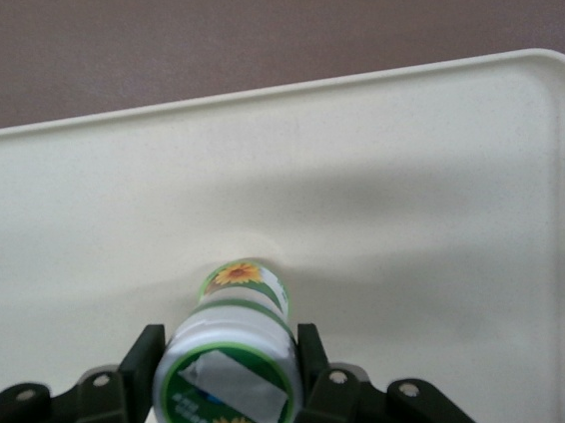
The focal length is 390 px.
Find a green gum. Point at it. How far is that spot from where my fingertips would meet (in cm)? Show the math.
Where the fingertips would meet: at (232, 338), depth ≈ 15.5 cm
Green gum: at (228, 369), depth ≈ 12.8 cm
Forward = object depth - fingertip depth = 12.8 - 15.5 = -2.7 cm
Right of the fingertips ≈ 0.0 cm
Down from the fingertips ≈ 0.1 cm
Straight-line distance = √(forward² + right² + down²) = √((-2.7)² + 0.0² + 0.1²) = 2.7 cm
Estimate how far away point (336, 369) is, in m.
0.107
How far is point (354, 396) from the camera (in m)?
0.096
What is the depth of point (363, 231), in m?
0.215
